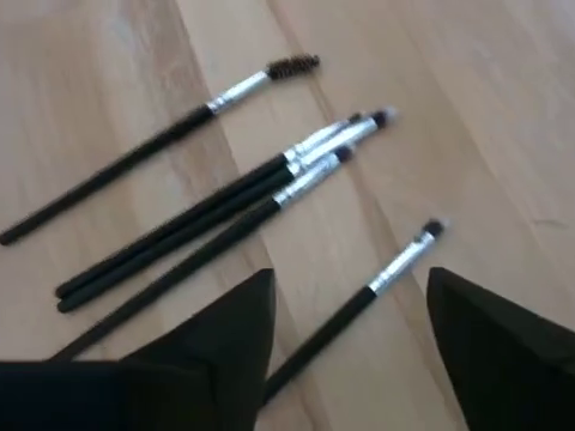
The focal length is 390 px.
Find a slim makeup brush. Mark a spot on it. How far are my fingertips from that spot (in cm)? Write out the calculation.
Where the fingertips would meet: at (349, 283), depth ~ 10.9 cm
Slim makeup brush: at (346, 139), depth ~ 15.9 cm
Ahead = object depth - fingertip depth = 15.9 - 10.9 = 5.0 cm
Right of the fingertips ~ 0.4 cm
Down from the fingertips ~ -5.0 cm
Distance = sqrt(ahead**2 + right**2 + down**2) = sqrt(5.0**2 + 0.4**2 + (-5.0)**2) = 7.1 cm
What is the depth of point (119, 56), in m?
0.188
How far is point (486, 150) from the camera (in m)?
0.153
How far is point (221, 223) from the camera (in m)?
0.155
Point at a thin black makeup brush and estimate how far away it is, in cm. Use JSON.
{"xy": [298, 65], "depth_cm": 17.3}
